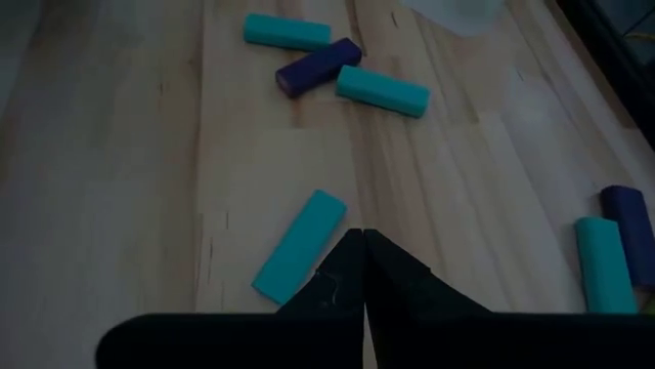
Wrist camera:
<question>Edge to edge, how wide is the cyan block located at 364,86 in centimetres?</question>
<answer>3 cm</answer>
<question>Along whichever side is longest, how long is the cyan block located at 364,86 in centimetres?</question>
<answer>8 cm</answer>
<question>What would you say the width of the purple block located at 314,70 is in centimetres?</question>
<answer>3 cm</answer>
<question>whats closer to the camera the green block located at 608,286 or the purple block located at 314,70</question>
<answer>the green block</answer>
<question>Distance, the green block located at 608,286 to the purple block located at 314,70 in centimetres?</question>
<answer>26 cm</answer>
